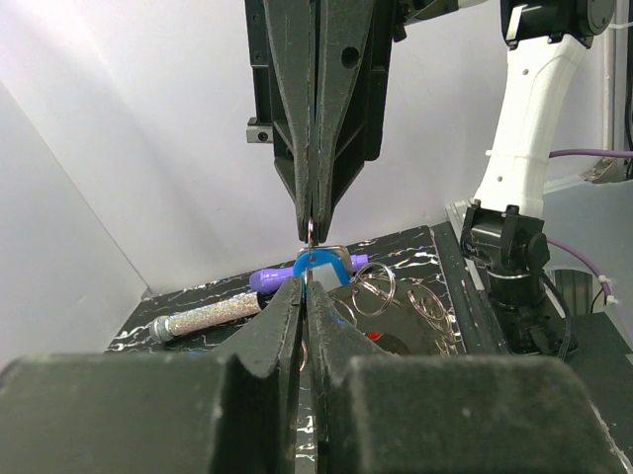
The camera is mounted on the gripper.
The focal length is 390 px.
The point at (55, 210) has a depth from the camera of 78.8 centimetres.
The camera sees the point at (494, 350) at a depth of 48.0 centimetres.
The point at (238, 223) appears at a camera distance of 83.7 centimetres.
The range offset of the point at (177, 164) beyond the point at (533, 297) is 29.9 centimetres.
In this photo, of the point at (564, 416) and the point at (582, 104), the more distant one is the point at (582, 104).
